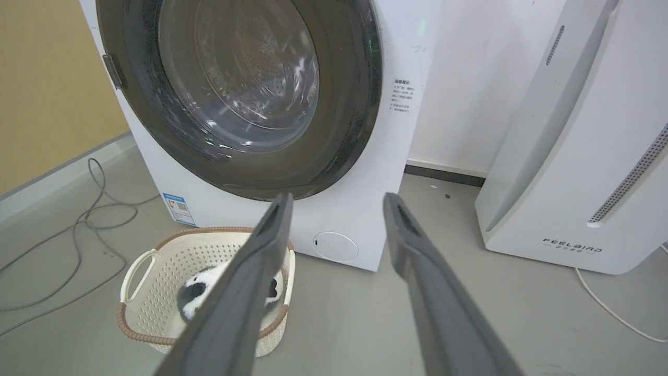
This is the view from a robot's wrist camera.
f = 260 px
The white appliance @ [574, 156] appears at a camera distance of 20 inches.
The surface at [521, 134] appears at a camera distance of 25 inches.
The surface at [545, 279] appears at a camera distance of 26 inches.
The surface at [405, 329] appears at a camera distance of 22 inches.
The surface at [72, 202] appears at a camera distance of 33 inches.
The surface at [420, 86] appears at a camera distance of 14 inches.
